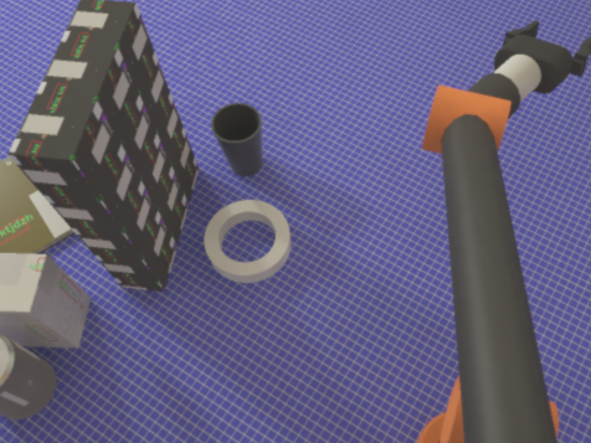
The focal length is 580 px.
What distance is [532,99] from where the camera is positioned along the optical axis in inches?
34.85

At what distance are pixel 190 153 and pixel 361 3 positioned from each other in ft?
1.404

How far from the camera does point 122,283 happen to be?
0.765m

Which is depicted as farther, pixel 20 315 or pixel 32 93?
pixel 32 93

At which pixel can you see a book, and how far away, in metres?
(8,211), 0.837 metres

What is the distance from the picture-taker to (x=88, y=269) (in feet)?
2.605

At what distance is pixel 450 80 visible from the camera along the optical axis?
915 millimetres

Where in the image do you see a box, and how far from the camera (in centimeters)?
(111, 144), 58.4 centimeters

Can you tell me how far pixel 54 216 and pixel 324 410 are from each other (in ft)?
1.497

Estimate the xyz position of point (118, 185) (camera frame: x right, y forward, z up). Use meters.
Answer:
(-0.179, 0.608, 0.036)

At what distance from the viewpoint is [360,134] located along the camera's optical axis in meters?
0.874

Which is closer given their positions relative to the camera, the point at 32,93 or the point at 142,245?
the point at 142,245

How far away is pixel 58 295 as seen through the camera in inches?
27.17

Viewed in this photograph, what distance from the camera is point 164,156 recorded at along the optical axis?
0.725 metres

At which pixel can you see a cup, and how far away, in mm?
[239,128], 833 mm

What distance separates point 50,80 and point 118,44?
0.072 m

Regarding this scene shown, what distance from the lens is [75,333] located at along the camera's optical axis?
73.1 centimetres

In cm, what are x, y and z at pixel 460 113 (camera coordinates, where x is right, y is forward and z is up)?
(17.3, 60.8, 11.4)

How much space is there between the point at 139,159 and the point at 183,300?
8.02 inches
